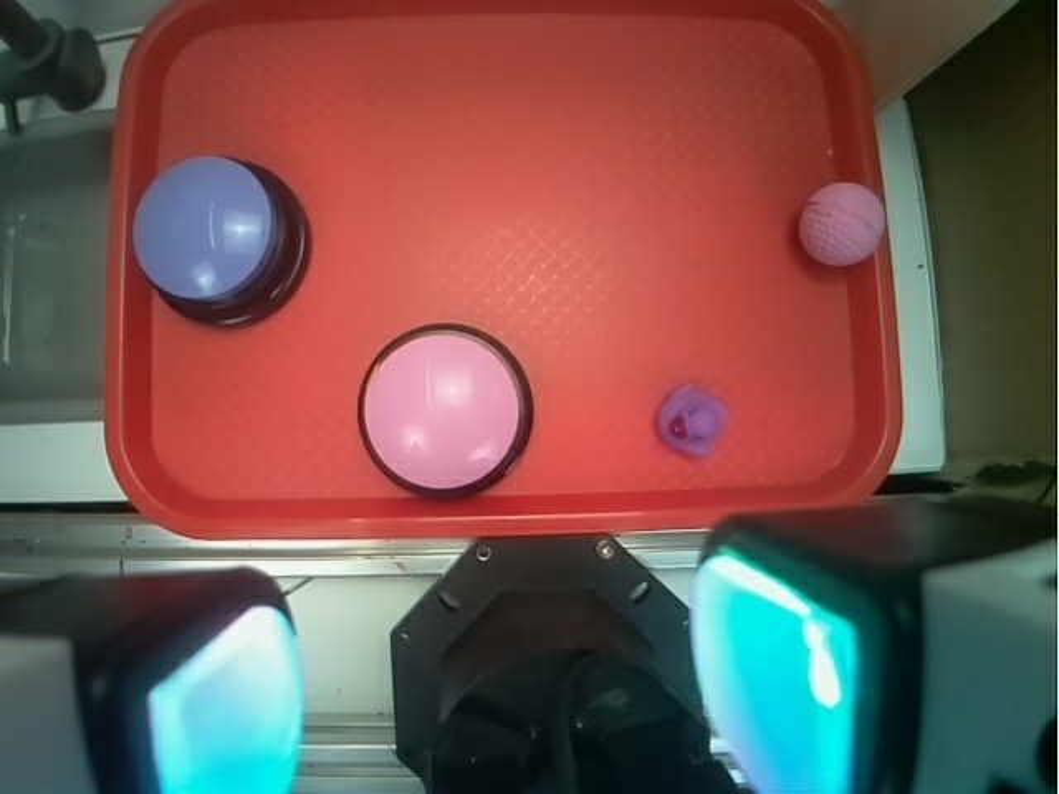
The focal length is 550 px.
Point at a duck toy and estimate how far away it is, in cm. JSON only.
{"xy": [692, 417], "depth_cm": 26.8}
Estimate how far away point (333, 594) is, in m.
0.279
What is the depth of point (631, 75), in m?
0.290
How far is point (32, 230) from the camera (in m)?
0.291
